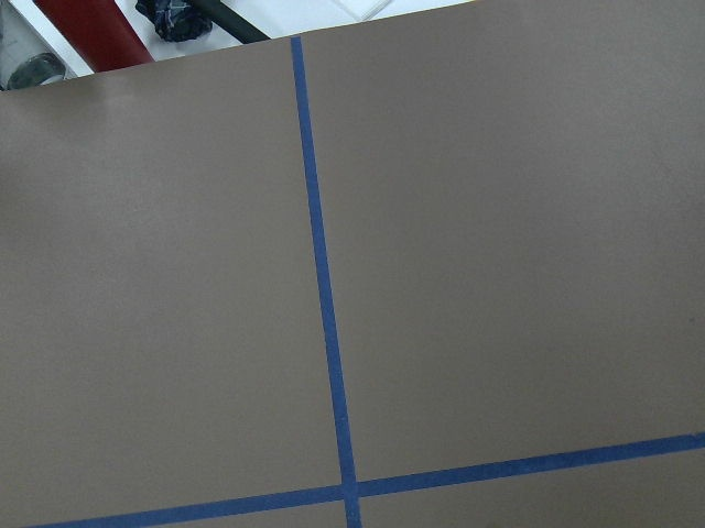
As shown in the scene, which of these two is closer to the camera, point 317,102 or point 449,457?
point 449,457

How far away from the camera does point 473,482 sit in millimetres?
349

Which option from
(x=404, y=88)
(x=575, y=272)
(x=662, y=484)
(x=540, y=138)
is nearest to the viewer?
(x=662, y=484)

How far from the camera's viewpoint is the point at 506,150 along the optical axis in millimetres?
424

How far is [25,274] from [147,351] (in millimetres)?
136

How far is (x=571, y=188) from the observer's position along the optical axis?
407mm

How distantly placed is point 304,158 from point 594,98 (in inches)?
9.83

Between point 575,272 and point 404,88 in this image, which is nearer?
point 575,272

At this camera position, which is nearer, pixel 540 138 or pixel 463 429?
pixel 463 429

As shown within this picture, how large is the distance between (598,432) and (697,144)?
0.801ft

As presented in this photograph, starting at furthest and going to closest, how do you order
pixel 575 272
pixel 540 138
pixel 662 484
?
pixel 540 138
pixel 575 272
pixel 662 484

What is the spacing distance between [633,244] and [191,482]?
1.220 ft

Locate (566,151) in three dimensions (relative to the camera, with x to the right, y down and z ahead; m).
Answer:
(0.174, -0.094, 0.417)

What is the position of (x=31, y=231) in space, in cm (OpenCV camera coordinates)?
(-28.3, -3.1, 44.9)

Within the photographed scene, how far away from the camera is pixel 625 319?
1.218 feet

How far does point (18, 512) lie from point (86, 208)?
24.5 centimetres

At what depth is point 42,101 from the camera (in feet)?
1.615

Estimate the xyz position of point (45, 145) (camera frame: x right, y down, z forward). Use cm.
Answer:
(-28.7, -11.3, 47.6)

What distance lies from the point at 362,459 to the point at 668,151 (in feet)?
1.110

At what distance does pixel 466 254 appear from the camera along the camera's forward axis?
399mm

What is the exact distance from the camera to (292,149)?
0.446 m

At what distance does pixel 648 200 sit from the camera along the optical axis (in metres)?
0.397

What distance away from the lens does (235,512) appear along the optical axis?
1.176ft
